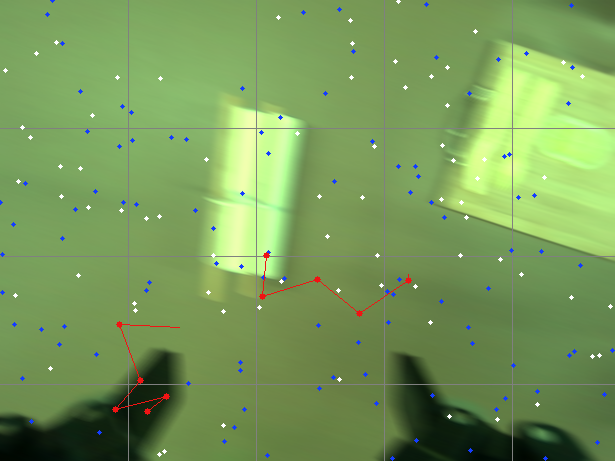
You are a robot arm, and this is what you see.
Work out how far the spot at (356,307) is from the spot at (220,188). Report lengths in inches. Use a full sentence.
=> The spot at (356,307) and the spot at (220,188) are 11.6 inches apart.
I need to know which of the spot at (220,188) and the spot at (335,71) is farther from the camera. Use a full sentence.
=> Seen from the camera, of the spot at (220,188) and the spot at (335,71) the further one is the spot at (335,71).
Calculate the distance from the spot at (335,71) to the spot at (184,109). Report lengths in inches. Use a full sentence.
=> In the real scene, the spot at (335,71) and the spot at (184,109) are separated by 8.9 inches, point to point.
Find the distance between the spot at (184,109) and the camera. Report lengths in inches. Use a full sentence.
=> In camera coordinates, the spot at (184,109) has a depth of 21.2 inches.
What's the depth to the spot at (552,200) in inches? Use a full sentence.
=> The spot at (552,200) is at a depth of 21.4 inches.
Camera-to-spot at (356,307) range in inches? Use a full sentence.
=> From the lens, the spot at (356,307) is about 23.3 inches away.
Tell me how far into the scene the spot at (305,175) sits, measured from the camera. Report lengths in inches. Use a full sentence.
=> The distance from the camera to the spot at (305,175) is 21.8 inches.
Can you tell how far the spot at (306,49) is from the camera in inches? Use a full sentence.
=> From the viewpoint of this photo, the spot at (306,49) is 20.6 inches away.
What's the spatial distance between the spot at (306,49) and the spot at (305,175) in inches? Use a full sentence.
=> The Euclidean distance from the spot at (306,49) to the spot at (305,175) measures 6.9 inches.
